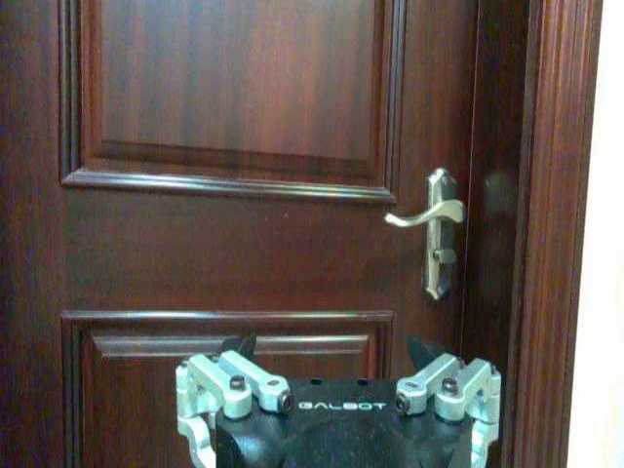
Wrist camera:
From the viewpoint of this photo, pixel (x=186, y=302) is 0.442 meters away.
Pixel (x=296, y=70) is at a depth of 0.449 meters.
The range from the camera to pixel (x=354, y=57) is 0.459 meters.
Pixel (x=82, y=202) is at a depth of 0.416 meters.
The camera sees pixel (x=88, y=100) at a depth of 0.411 meters.
The real-world distance between pixel (x=82, y=202) and pixel (x=186, y=302) is approximately 0.165 meters.
